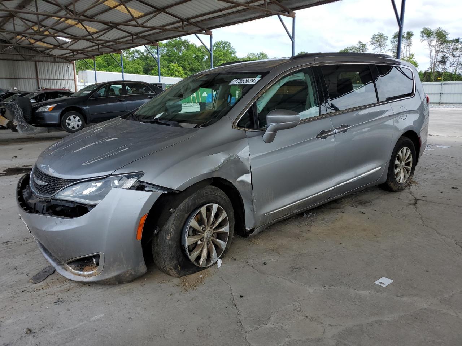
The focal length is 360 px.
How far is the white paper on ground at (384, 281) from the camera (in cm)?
275.9
